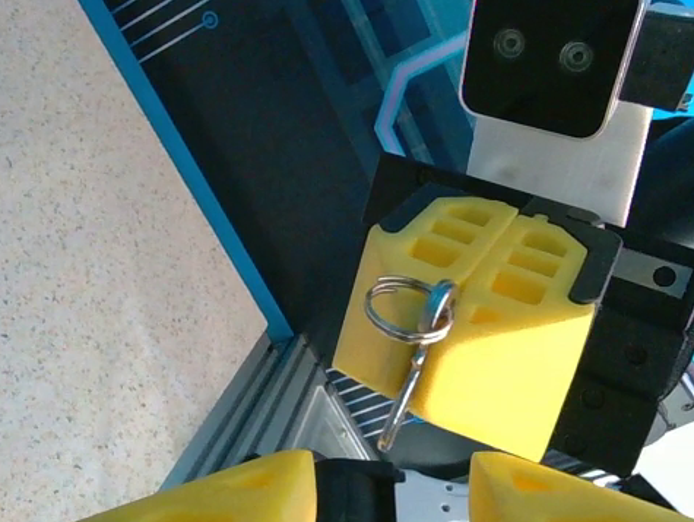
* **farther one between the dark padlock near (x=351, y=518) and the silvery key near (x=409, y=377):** the dark padlock
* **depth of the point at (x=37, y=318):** 38.8 cm
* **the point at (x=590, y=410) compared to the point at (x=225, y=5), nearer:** the point at (x=590, y=410)
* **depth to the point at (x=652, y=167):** 21.4 cm
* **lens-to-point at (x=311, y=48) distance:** 60.9 cm
